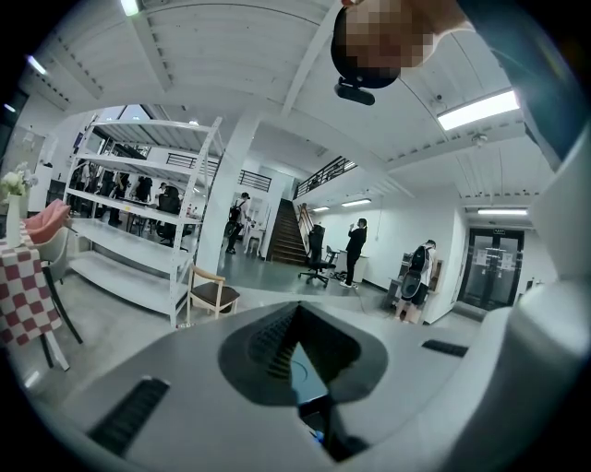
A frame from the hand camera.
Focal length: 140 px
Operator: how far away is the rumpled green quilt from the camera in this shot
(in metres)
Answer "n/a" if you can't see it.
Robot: n/a
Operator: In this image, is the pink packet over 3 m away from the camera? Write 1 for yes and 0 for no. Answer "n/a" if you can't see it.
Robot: n/a
Operator: Where in the image can you see a wooden chair? Answer "n/a" if you can't see it.
Robot: [211, 293]
Operator: Give me the depth of the staircase. (in metres)
Answer "n/a" if you can't see it.
Robot: 3.85 m or so.
